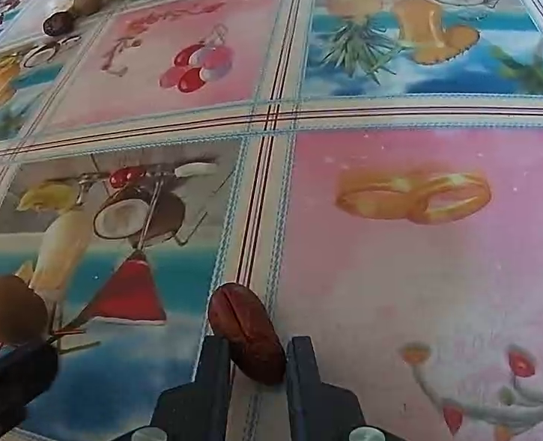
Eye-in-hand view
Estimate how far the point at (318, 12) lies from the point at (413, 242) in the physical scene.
5.9 inches
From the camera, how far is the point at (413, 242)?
5.4 inches
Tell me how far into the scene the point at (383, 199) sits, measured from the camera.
5.9 inches
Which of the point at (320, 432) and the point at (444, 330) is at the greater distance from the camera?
the point at (444, 330)
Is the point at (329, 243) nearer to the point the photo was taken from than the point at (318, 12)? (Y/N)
Y
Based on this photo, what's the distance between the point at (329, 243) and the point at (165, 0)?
9.1 inches
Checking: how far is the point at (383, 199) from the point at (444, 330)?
1.9 inches
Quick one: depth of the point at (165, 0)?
11.2 inches
